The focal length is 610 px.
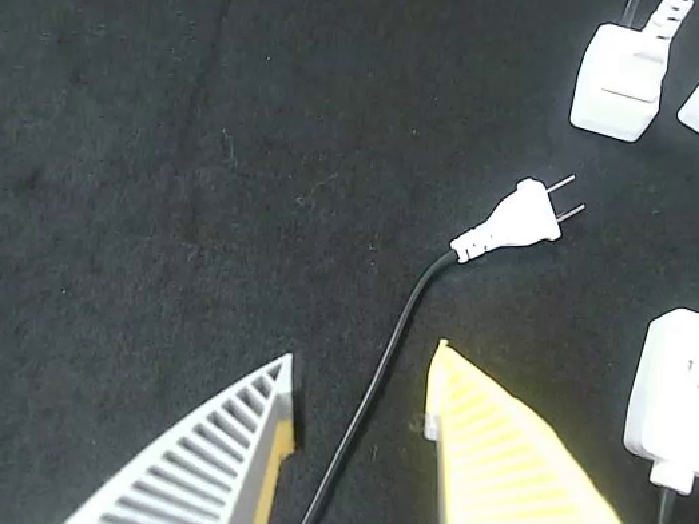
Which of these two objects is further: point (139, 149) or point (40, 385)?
point (139, 149)

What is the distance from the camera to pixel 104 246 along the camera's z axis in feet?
0.71

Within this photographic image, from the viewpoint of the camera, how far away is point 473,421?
108 mm

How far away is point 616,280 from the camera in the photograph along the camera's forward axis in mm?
232

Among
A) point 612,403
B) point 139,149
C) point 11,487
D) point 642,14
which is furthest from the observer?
point 642,14

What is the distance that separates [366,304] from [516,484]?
129 mm

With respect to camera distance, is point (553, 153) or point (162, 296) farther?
point (553, 153)

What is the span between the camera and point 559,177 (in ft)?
0.82

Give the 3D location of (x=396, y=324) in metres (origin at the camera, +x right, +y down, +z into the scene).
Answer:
(0.017, 0.022, 0.215)

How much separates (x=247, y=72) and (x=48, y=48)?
0.274 ft

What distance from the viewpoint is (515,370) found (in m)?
0.21

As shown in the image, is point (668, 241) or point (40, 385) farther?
point (668, 241)

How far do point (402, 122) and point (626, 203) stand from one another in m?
0.10

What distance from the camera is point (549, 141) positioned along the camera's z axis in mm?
257

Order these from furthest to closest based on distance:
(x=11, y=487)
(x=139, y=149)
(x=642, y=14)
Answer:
1. (x=642, y=14)
2. (x=139, y=149)
3. (x=11, y=487)

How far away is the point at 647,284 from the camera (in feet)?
0.76

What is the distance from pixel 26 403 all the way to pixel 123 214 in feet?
0.24

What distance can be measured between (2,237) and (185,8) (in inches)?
5.03

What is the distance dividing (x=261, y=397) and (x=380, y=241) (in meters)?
0.13

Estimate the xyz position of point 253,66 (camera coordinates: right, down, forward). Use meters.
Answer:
(-0.041, -0.083, 0.259)

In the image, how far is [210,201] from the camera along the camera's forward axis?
229mm

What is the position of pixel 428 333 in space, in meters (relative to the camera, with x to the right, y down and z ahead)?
(0.028, 0.025, 0.215)

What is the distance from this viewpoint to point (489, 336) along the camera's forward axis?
0.712 feet
